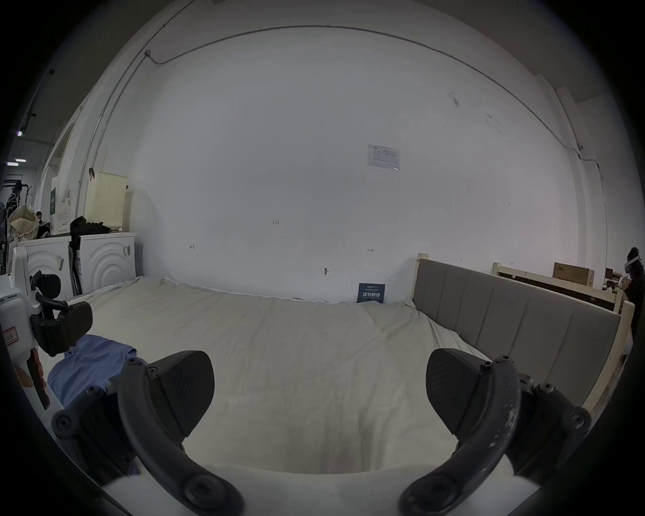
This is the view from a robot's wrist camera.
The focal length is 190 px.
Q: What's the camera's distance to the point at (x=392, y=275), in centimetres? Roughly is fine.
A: roughly 121 centimetres
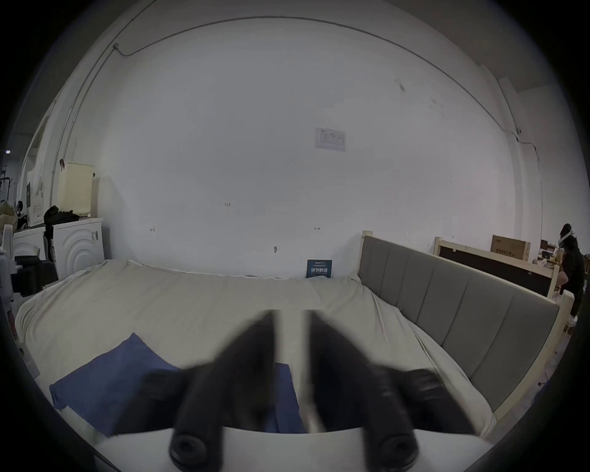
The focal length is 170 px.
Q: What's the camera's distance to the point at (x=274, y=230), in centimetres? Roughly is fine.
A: roughly 115 centimetres
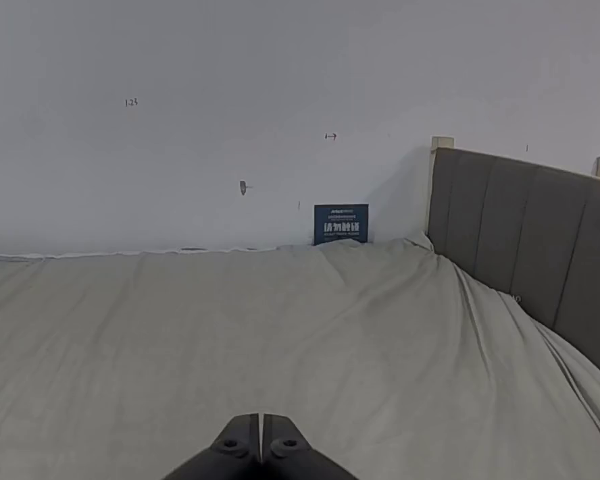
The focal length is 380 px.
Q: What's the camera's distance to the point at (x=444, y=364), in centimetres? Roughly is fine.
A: roughly 54 centimetres
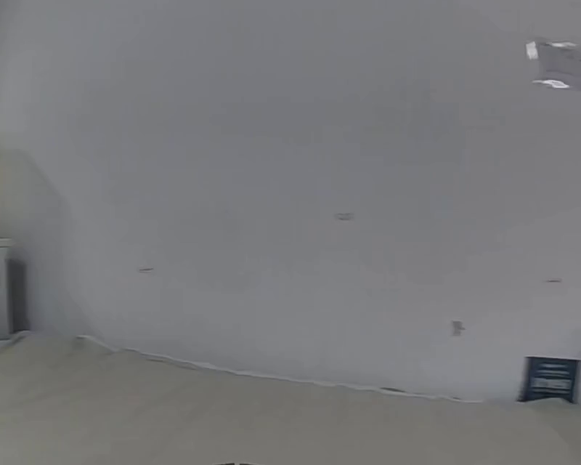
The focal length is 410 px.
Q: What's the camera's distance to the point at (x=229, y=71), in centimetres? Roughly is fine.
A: roughly 126 centimetres
